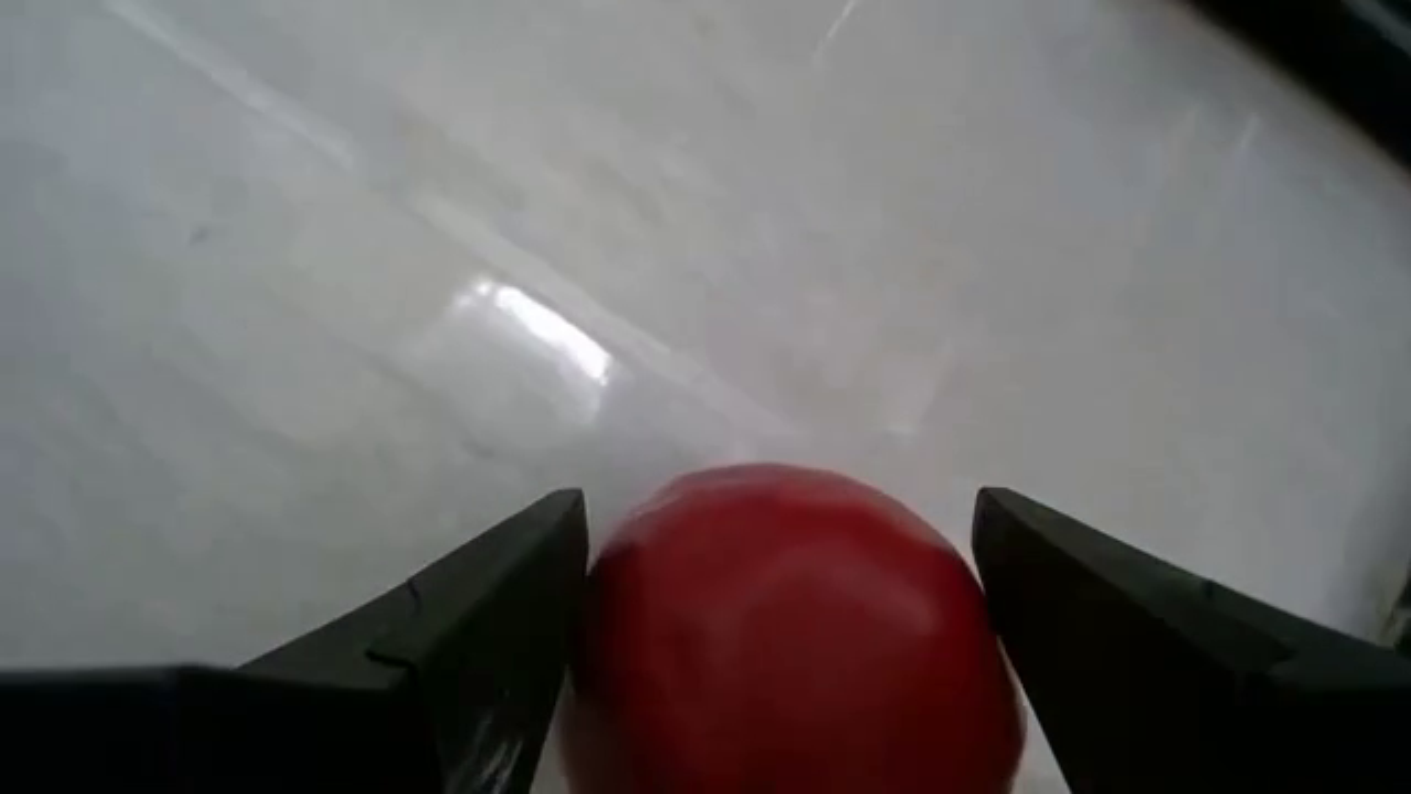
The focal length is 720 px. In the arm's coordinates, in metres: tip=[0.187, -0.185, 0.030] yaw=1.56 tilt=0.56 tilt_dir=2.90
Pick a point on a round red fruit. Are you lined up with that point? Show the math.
Round red fruit: pixel (785, 640)
Spot straight below the gripper: (786, 526)
Gap right in the image: about -0.005 m
Gap up in the image: about -0.014 m
Image right, in the arm's axes = (cos(yaw), sin(yaw)) = (cos(1.56), sin(1.56)) = (0.011, 1.000)
Image up, in the arm's axes = (-sin(yaw), cos(yaw)) = (-1.000, 0.011)
Move = gap right * image right + gap up * image up = -0.005 * (0.011, 1.000) + (-0.014) * (-1.000, 0.011) = (0.014, -0.005) m
Target = tip + move = (0.187, -0.185) + (0.014, -0.005) = (0.201, -0.190) m
Distance to move = sqrt(0.014^2 + (-0.005)^2) = 0.015 m
Lined up (within 0.02 m)? 0.015 < 0.02, so yes
